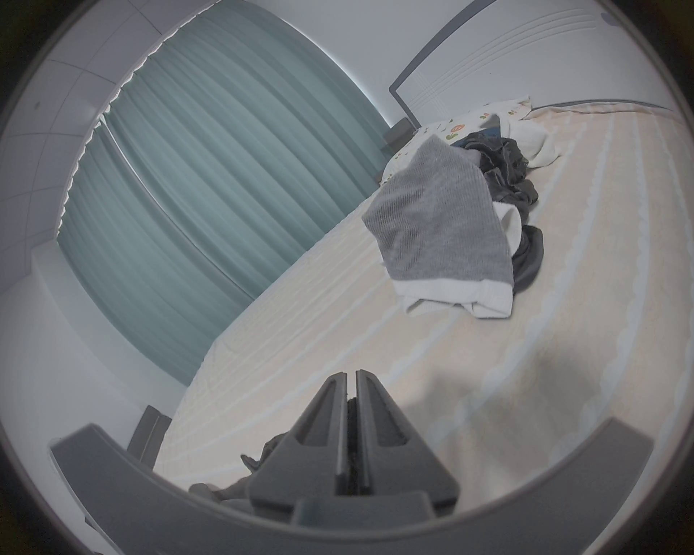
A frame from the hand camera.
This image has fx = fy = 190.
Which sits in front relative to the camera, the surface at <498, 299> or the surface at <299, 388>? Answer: The surface at <498, 299>.
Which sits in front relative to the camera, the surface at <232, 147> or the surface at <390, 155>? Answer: The surface at <232, 147>.
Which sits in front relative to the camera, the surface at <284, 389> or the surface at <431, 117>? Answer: The surface at <284, 389>.
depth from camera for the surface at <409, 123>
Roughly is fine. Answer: 94 centimeters.
